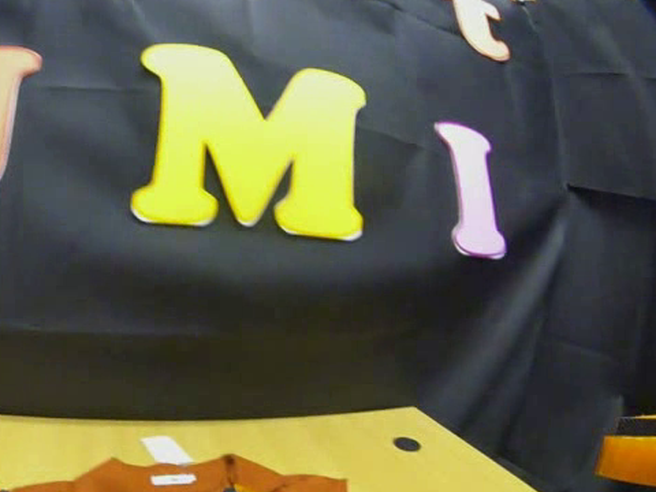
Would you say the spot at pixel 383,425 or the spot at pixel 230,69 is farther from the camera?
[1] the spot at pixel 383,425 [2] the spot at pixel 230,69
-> [1] the spot at pixel 383,425
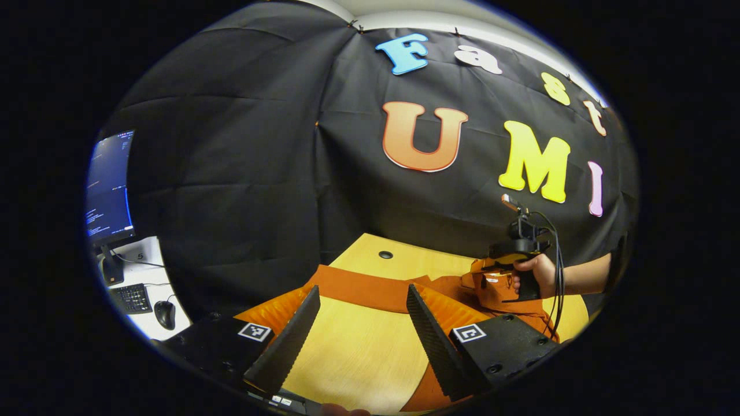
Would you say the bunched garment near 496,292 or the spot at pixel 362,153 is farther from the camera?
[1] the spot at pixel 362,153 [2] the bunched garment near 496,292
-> [1] the spot at pixel 362,153
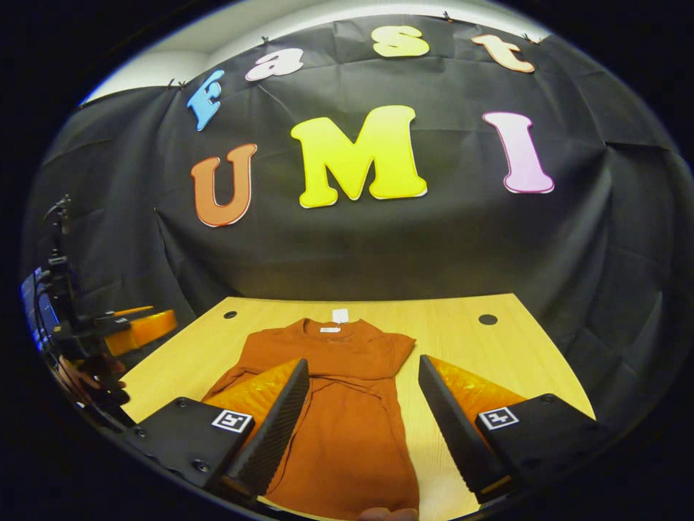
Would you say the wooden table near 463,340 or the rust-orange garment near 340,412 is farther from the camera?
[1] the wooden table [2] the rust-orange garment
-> [1] the wooden table
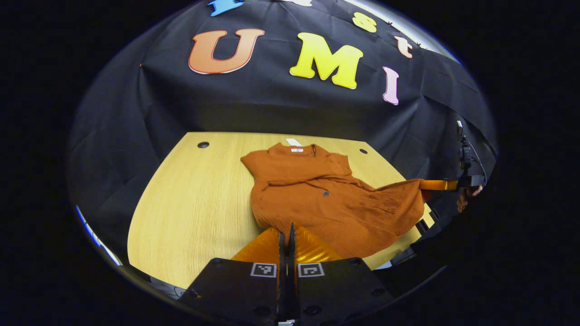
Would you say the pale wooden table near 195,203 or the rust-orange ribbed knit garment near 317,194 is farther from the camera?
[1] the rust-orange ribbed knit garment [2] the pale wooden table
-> [1] the rust-orange ribbed knit garment
